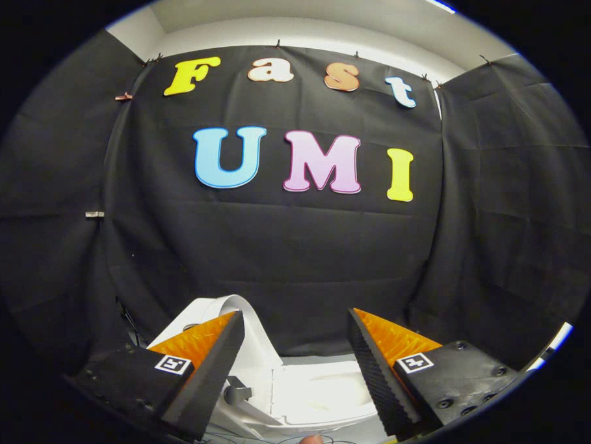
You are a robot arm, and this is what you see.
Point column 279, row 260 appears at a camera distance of 0.890 meters.
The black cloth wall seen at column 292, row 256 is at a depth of 0.896 meters.
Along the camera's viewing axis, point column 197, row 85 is 0.797 meters out.
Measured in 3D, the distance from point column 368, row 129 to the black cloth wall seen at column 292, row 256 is 0.798 meters.
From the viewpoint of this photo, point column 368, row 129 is 0.928 meters away.
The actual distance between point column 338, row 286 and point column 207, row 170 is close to 0.846 meters.
